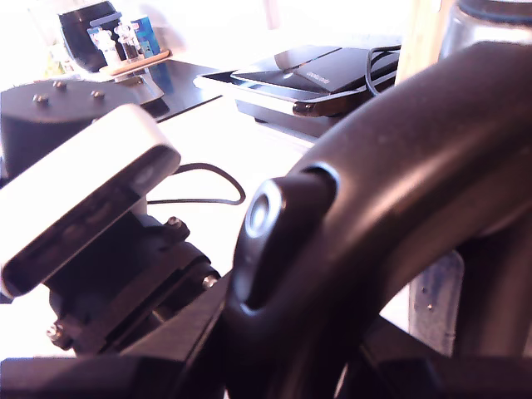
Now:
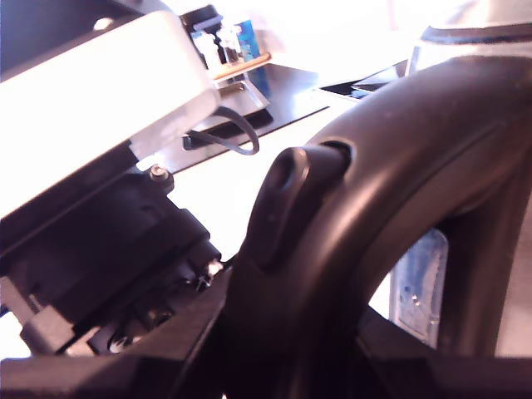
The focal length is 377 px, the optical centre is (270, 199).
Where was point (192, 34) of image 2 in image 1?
[88, 30]
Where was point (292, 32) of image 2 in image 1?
[187, 30]
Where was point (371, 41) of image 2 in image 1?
[255, 39]
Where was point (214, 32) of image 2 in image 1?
[112, 29]
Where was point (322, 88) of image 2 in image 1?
[204, 76]
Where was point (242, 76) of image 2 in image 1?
[142, 70]
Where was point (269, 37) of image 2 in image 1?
[169, 35]
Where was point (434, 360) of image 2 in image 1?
on the gripper
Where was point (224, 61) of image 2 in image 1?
[123, 57]
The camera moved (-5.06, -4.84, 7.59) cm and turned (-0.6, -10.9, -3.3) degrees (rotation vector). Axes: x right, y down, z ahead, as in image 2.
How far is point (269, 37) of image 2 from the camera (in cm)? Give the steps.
Match in image 1: (169, 35)
Lens distortion: small
Without the rotation = (169, 35) rotated by (0.6, 10.9, 3.3) degrees = (252, 32)
Shift in x = 252 − 269 = -17 px
Pixels from centre = 252 − 270 = -18 px
Depth = (focal length × move right − pixels from centre × move ahead) ÷ shift = (377 × (-5.06) − (-18) × 7.59) ÷ (-17) = (-1907.62 − (-136.62)) ÷ (-17) = -1771 ÷ (-17) = 104.2 cm
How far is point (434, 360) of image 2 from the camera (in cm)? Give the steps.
Match in image 1: it moves with the camera, so can't triangulate
Estimated depth ≈ 5.7 cm
